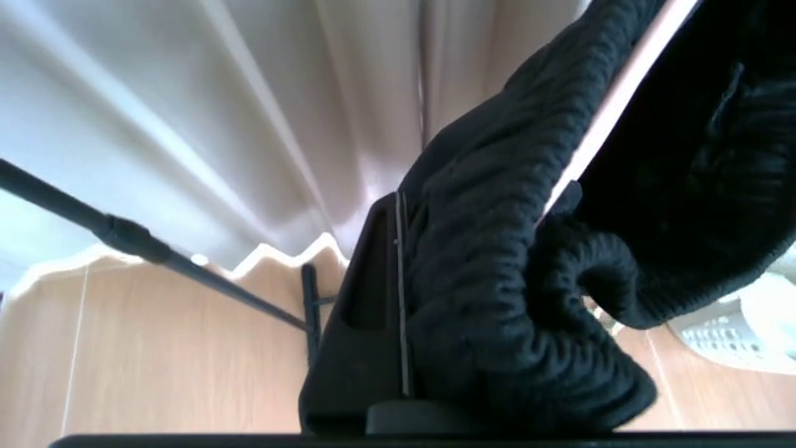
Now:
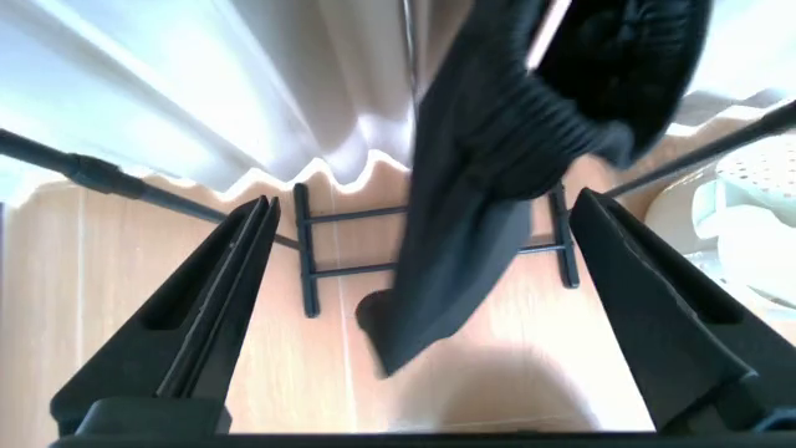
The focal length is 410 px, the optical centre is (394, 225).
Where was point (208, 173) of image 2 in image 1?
[217, 249]
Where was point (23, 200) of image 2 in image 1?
[23, 290]
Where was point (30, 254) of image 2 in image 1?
[22, 347]
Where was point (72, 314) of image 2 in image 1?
[59, 412]
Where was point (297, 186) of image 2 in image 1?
[305, 266]
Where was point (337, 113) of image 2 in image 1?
[347, 190]
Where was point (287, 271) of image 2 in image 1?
[294, 354]
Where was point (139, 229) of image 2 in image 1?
[141, 315]
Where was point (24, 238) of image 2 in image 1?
[18, 330]
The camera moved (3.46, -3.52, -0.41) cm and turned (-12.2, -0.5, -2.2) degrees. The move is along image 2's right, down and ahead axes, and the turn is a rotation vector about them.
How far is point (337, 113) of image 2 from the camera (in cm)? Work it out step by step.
Match in image 1: (347, 190)
Lens distortion: small
Without the rotation = (347, 190) rotated by (12.2, 0.5, 2.2) degrees = (352, 97)
Shift in y = 97 - 113 = -16 px
Pixels from centre = 97 - 225 = -128 px
Depth = (focal length * move down - pixels from centre * move ahead) / shift = (410 * (-3.52) - (-128) * (-0.41)) / (-16) = (-1443.2 - 52.48) / (-16) = -1495.68 / (-16) = 93.5 cm
